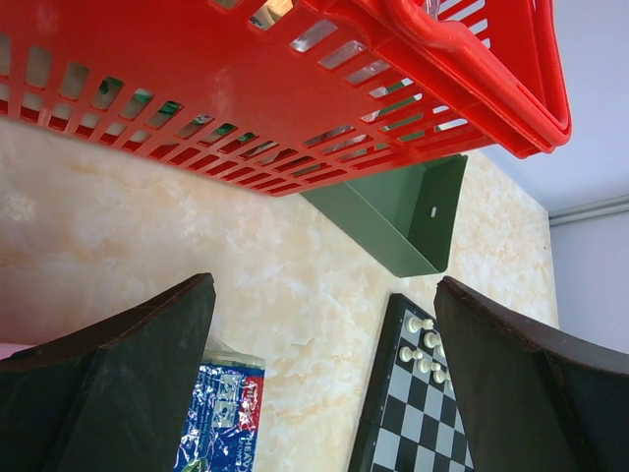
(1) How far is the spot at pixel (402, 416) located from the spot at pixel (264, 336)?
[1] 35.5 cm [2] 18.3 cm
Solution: [2] 18.3 cm
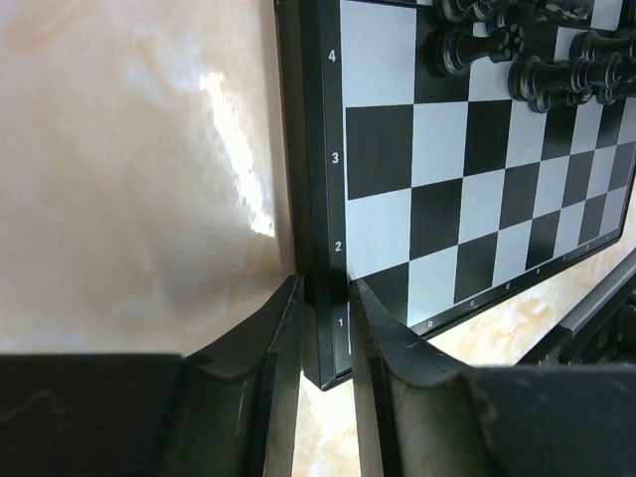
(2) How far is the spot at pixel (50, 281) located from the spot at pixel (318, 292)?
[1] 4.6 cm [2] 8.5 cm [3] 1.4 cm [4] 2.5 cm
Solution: [2] 8.5 cm
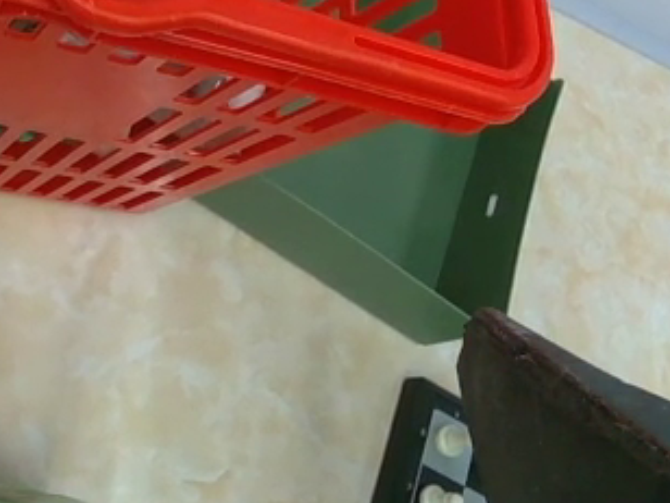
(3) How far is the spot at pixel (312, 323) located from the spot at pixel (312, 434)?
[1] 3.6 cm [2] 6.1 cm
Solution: [2] 6.1 cm
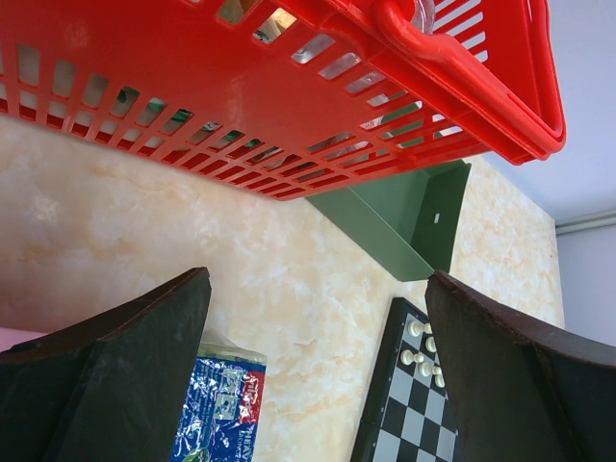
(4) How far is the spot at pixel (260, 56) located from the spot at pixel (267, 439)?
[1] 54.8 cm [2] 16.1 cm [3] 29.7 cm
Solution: [3] 29.7 cm
